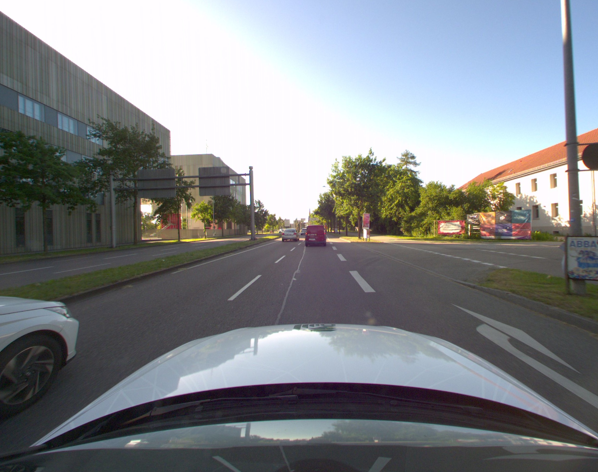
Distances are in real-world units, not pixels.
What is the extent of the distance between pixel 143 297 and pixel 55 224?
105 ft

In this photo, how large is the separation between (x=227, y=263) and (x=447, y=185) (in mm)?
32732

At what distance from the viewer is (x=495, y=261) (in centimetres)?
991

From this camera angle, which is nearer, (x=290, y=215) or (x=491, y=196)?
(x=491, y=196)

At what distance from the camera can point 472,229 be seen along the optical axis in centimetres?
2509

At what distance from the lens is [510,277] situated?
683 cm

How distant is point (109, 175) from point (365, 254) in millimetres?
30231

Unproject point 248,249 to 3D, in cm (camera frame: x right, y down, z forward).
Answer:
(-358, 96, 1861)

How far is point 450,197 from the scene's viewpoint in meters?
29.8

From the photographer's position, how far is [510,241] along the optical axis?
20.7 metres

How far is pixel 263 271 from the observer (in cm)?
921

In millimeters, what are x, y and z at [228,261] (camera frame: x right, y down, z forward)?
(-3334, 1161, 12426)

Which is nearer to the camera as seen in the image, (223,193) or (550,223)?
(223,193)

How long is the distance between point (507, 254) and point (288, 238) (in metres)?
19.5

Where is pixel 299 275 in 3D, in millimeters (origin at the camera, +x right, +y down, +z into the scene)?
(26, 1252, 8400)

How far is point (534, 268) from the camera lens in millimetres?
8024

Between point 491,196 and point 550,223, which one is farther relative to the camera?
point 550,223

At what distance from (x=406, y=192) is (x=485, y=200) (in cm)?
1049

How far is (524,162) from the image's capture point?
1535 inches

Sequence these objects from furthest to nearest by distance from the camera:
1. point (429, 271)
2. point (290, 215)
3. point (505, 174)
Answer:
point (290, 215) → point (505, 174) → point (429, 271)

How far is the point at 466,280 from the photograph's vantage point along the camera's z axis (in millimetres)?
6889

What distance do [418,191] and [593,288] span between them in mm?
37211

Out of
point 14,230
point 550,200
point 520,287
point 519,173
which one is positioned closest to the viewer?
point 520,287
